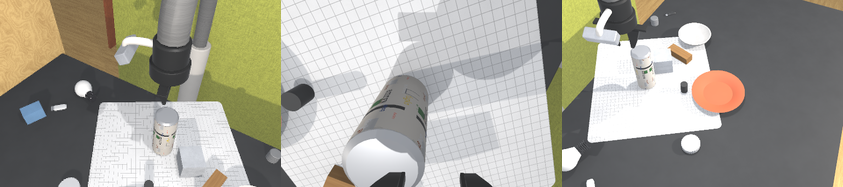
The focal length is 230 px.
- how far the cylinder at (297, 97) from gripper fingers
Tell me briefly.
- Approximately 7.3 in.
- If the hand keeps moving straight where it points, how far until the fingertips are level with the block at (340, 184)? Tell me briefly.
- Around 5.1 in forward.
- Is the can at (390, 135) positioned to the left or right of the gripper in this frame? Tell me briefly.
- Left!
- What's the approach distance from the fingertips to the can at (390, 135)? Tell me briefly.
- That'd be 0.8 in.
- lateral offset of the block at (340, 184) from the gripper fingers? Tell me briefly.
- Best guess: 4.8 in to the left.
